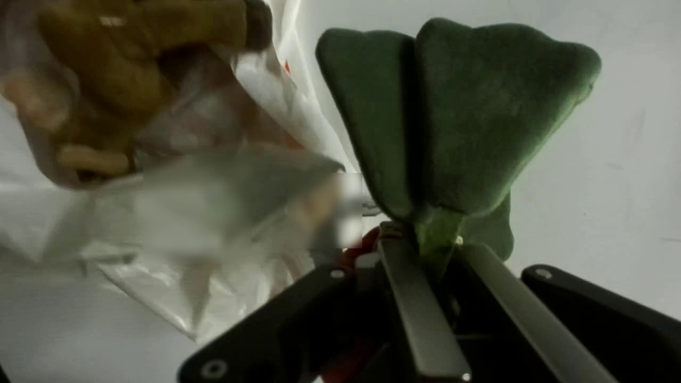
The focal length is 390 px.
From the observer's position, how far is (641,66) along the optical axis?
21.0cm

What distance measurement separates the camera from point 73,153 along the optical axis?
0.249 meters

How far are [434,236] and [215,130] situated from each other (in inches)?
9.21

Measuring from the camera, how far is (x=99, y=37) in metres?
0.223

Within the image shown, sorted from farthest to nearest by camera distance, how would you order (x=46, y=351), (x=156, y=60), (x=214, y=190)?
1. (x=46, y=351)
2. (x=156, y=60)
3. (x=214, y=190)

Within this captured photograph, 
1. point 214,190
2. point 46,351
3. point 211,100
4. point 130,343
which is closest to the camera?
point 214,190

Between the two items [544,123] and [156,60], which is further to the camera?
[156,60]

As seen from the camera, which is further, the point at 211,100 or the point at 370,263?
the point at 211,100

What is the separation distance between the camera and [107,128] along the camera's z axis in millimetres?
275

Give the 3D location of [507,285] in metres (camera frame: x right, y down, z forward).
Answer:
(0.045, 0.025, 0.106)

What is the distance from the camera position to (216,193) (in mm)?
229

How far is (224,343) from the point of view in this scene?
0.089m

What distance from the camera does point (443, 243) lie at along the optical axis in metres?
0.117

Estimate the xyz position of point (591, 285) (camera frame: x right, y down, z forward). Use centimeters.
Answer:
(7.5, 2.8, 11.7)

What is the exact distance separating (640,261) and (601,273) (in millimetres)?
21

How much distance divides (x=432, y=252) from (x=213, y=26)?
0.192 meters

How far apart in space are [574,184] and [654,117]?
52mm

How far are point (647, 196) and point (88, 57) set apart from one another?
33.3 centimetres

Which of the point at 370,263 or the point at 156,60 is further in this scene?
the point at 156,60

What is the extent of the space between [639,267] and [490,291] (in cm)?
19.2

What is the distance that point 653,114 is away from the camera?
0.703ft

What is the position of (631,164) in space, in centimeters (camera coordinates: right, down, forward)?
(16.5, -1.7, 22.4)

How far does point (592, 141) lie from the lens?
0.746 feet
